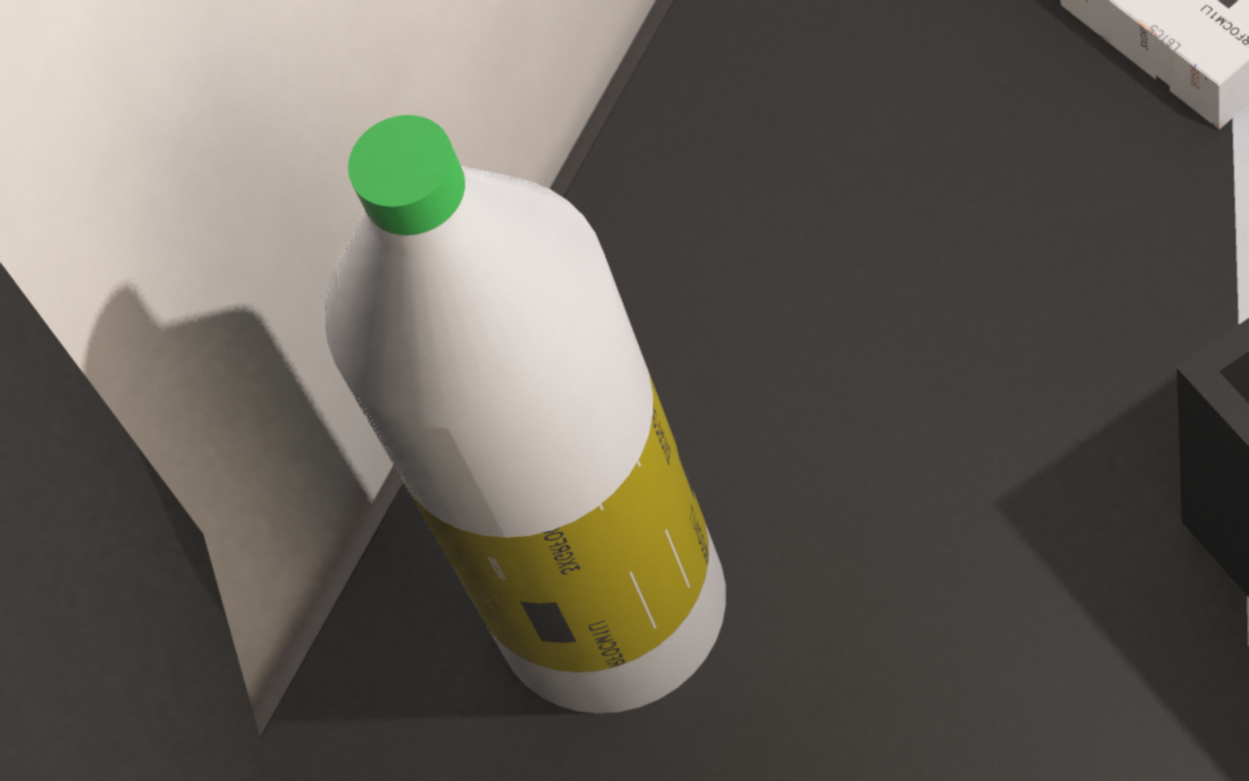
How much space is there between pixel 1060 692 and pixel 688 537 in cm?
14.8

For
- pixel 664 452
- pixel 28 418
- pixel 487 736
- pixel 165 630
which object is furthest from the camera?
pixel 487 736

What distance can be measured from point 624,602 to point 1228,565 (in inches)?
8.70

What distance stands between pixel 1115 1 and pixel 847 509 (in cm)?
22.7

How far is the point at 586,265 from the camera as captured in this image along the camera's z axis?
849 millimetres

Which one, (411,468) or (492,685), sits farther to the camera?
(492,685)

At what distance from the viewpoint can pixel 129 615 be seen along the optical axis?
821 millimetres

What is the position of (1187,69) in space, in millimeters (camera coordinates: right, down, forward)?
(216, -123, 1095)

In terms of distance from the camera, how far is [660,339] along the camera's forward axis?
1113mm

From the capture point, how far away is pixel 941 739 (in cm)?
101.5

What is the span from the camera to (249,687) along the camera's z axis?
108.8cm

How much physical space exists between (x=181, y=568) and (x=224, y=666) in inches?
1.44

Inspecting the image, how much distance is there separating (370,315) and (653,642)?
0.22m

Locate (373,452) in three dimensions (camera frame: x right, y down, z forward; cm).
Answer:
(-9.8, 2.4, 111.7)

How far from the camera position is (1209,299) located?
3.532ft

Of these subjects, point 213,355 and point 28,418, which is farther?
point 213,355

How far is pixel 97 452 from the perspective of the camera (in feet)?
2.83

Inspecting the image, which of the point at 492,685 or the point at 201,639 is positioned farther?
the point at 492,685

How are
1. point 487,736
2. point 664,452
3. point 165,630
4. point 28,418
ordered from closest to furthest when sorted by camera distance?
point 28,418 → point 165,630 → point 664,452 → point 487,736

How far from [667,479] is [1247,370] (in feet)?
0.64

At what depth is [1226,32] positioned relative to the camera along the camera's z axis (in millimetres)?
1092

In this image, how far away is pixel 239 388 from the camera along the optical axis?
1.00 meters

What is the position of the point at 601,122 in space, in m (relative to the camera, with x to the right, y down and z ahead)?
(-0.010, -0.114, 1.211)
